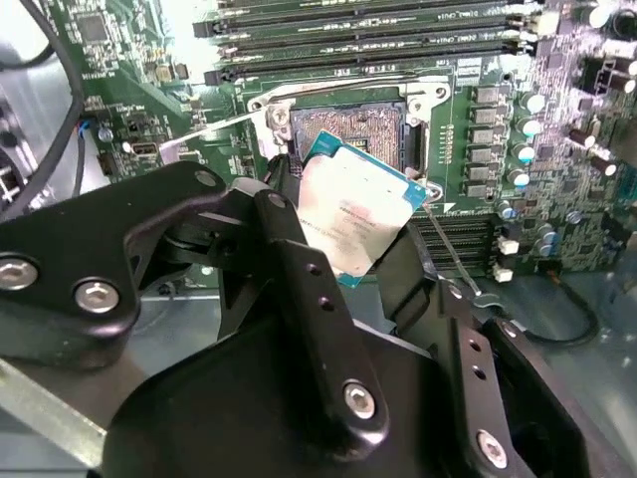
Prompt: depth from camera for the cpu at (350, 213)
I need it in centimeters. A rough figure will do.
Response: 15 cm

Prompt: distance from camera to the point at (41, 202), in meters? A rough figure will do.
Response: 0.26 m

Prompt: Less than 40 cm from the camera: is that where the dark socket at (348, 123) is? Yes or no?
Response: yes

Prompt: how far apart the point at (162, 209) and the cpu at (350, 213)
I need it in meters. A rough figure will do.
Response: 0.08 m

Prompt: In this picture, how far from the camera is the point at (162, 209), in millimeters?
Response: 88 mm

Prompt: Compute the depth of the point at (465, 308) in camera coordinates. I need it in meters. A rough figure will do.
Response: 0.12 m

